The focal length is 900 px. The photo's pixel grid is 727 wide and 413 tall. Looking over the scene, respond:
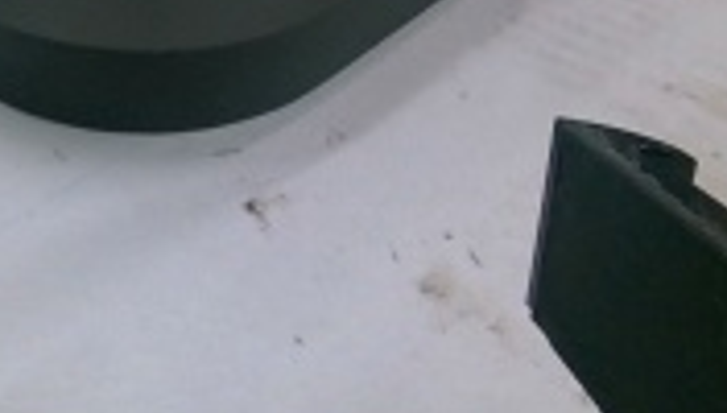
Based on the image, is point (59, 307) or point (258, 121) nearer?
point (59, 307)

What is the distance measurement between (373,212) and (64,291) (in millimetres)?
86

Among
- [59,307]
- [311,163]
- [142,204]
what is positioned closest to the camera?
[59,307]

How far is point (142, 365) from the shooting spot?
20.2cm

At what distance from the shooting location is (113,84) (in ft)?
0.794

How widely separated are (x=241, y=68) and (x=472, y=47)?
9.3 cm

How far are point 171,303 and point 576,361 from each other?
0.413 feet

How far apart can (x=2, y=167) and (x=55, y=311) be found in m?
0.054

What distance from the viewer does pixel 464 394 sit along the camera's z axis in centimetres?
21.4

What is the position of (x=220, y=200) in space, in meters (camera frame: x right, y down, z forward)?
(-0.039, -0.002, 0.244)

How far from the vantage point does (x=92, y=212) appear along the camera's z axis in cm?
23.2

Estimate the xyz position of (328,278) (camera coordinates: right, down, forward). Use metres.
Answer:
(-0.010, 0.018, 0.231)

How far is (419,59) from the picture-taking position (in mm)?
303

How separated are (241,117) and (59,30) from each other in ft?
0.244

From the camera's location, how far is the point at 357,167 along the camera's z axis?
0.858 ft

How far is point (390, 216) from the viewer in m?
0.250

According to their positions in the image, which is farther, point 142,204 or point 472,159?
point 472,159

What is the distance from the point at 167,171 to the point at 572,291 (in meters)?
0.157

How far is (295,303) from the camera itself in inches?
8.80

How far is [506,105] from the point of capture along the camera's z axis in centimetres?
29.3

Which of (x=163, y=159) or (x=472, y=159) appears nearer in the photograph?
(x=163, y=159)

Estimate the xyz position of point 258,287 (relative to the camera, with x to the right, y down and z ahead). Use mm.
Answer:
(-27, 20, 225)

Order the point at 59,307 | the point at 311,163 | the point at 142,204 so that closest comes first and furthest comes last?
the point at 59,307 < the point at 142,204 < the point at 311,163
